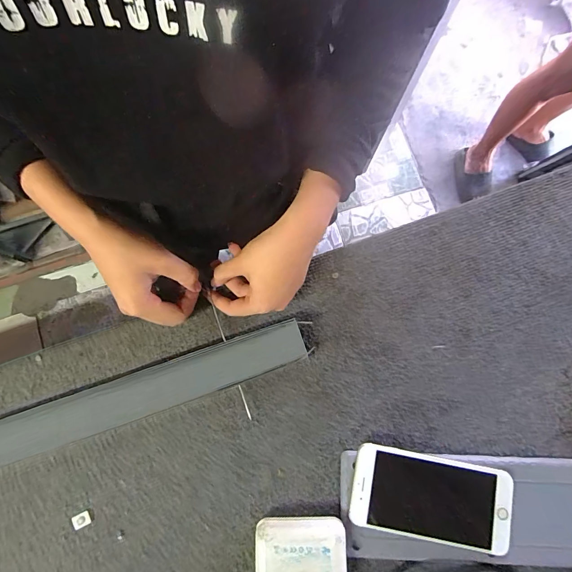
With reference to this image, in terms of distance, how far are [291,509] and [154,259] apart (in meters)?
0.285

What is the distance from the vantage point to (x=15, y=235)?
1.038 m

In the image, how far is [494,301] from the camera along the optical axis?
38.6 centimetres

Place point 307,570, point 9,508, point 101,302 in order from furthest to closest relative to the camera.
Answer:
point 101,302, point 9,508, point 307,570

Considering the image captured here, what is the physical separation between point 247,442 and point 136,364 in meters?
0.147

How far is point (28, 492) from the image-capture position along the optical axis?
1.137ft

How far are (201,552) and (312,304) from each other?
27.4cm

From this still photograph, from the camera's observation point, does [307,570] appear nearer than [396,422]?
Yes

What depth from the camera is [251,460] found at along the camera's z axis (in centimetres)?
35.6

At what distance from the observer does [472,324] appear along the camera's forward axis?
0.382 m

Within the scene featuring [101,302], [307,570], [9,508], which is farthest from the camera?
[101,302]

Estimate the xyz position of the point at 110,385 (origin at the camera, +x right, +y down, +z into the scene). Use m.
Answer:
(-0.191, 0.108, 0.371)

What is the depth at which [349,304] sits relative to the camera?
386mm

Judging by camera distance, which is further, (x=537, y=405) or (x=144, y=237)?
(x=537, y=405)

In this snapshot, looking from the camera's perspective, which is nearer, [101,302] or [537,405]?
[537,405]

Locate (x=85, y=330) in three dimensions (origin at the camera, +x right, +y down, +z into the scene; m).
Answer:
(-0.749, 0.167, 1.275)

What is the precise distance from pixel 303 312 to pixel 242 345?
78 mm

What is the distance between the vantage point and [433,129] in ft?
4.760

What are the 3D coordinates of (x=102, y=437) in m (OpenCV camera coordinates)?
(-0.194, 0.160, 0.359)

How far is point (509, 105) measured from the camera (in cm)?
102.8

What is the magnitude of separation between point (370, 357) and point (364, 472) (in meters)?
0.114

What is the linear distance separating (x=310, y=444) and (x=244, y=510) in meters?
0.092

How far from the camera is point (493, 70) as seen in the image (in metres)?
1.504
